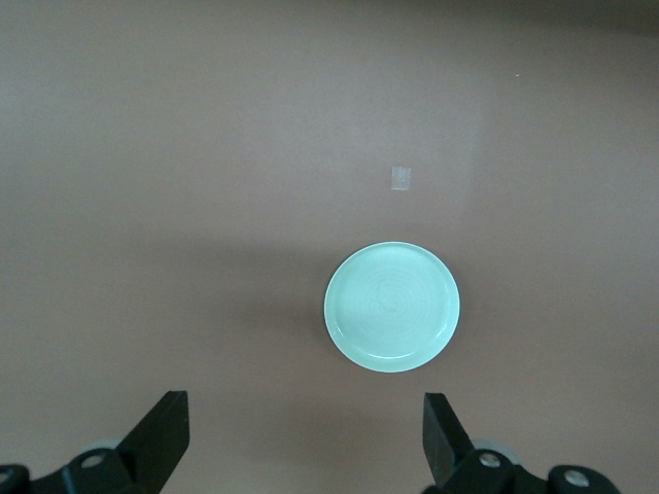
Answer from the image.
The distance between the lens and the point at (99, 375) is 58 cm.
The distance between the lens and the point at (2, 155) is 52 cm.
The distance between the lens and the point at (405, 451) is 60 cm.
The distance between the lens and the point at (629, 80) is 51 cm.
